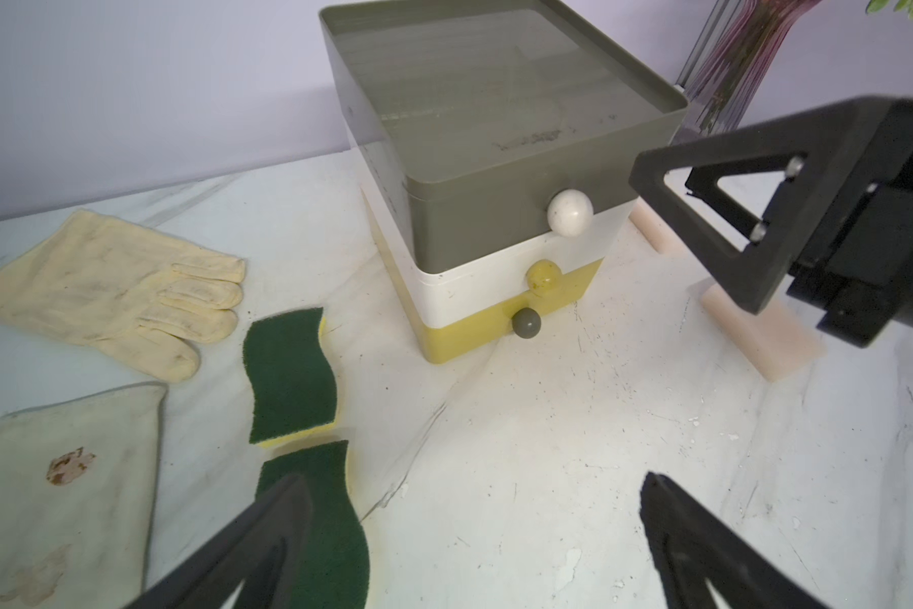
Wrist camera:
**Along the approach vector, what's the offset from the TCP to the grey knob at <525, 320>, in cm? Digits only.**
22.3

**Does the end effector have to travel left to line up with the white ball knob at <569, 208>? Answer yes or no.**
no

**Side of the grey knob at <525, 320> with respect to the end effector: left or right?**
right

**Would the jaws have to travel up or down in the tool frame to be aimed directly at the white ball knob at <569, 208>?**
up

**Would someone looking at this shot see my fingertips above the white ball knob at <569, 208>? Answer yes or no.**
no

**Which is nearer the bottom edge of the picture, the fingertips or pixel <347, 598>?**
pixel <347, 598>

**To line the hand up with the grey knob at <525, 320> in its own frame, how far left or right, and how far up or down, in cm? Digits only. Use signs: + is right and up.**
[4.5, -7.8]

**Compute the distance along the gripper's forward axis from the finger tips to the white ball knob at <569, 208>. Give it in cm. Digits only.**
15.2

